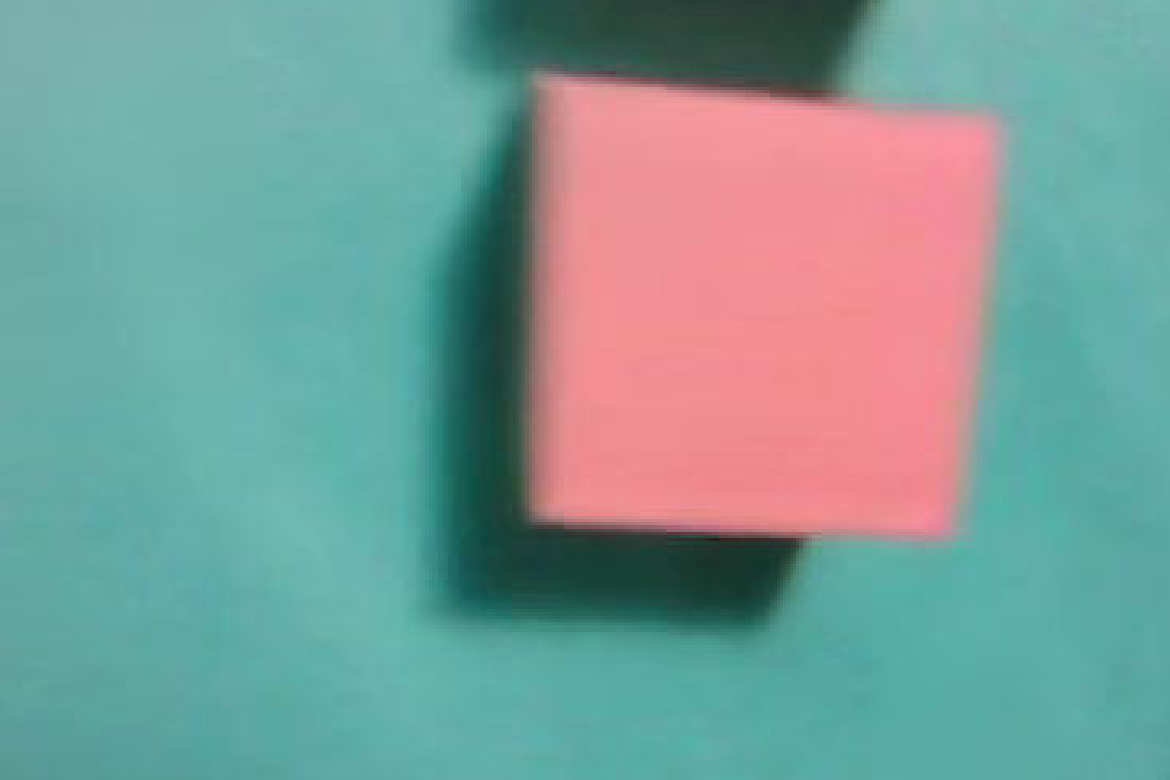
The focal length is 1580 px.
Query: How wide do my fingers need to spread to hold the pink cube located at column 755, row 265?
Result: 0.033 metres.
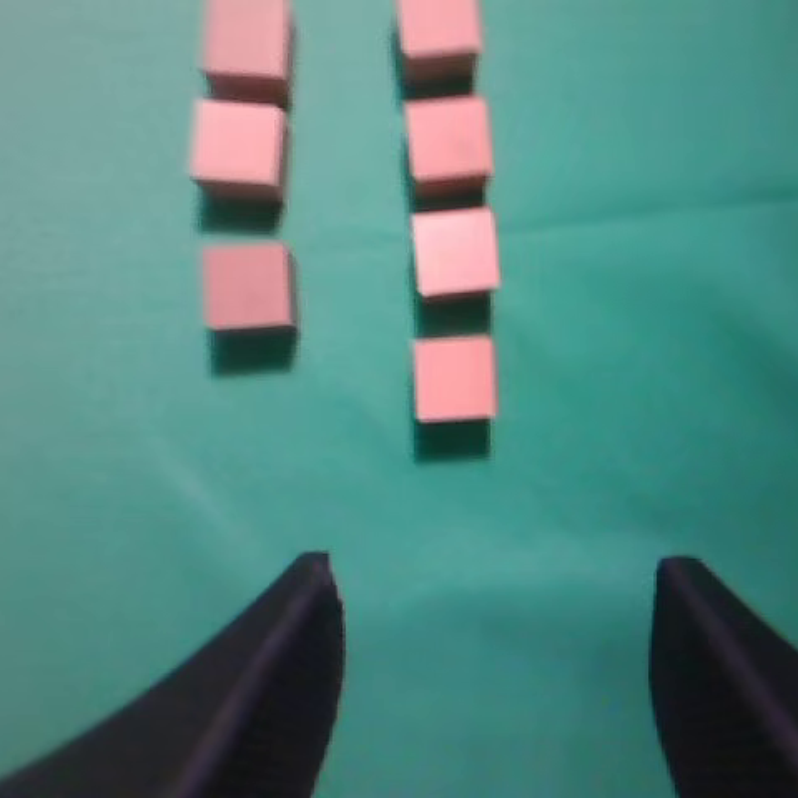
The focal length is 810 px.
Query: How wide do my fingers need to spread to hold the pinkish-red cube located at column 456, row 248?
Result: 0.031 metres.
